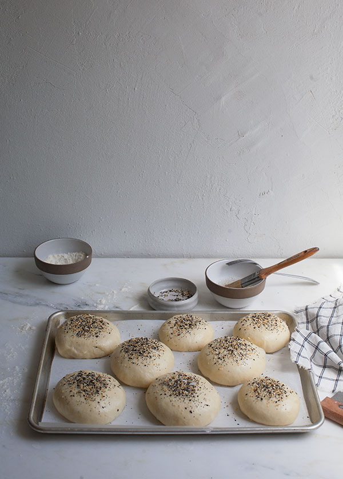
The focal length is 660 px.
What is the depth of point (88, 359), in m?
1.076
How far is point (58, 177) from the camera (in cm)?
126.4
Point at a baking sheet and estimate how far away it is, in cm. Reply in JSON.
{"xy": [182, 361], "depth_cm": 108.5}
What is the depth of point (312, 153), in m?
1.253
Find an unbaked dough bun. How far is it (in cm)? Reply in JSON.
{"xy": [183, 399], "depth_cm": 96.8}
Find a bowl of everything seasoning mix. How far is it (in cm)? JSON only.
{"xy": [172, 294], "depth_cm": 122.2}
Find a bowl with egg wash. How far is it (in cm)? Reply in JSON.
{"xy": [230, 276], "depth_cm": 126.3}
